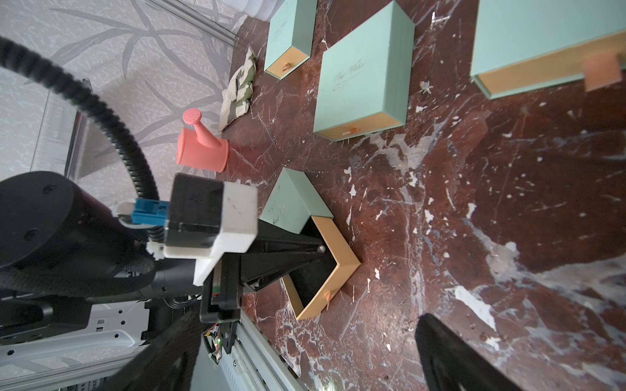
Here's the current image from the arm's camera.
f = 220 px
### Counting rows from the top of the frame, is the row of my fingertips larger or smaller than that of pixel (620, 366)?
Smaller.

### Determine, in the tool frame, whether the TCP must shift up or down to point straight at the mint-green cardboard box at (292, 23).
Up.

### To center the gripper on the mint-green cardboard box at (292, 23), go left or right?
Left.

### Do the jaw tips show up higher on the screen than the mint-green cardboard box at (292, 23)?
No.

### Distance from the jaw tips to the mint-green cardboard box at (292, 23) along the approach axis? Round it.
Around 34 cm.

